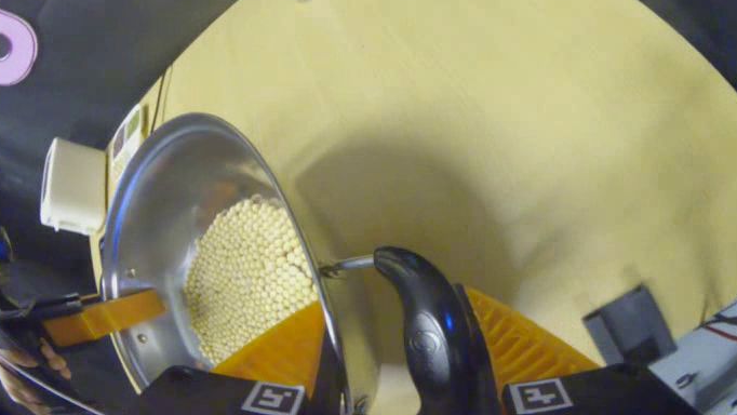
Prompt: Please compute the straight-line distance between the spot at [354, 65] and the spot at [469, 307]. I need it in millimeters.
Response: 318

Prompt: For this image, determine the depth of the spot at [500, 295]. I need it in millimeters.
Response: 242

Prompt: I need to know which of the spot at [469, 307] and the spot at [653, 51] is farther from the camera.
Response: spot at [653, 51]

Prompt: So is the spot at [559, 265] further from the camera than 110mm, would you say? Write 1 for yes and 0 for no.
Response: 1

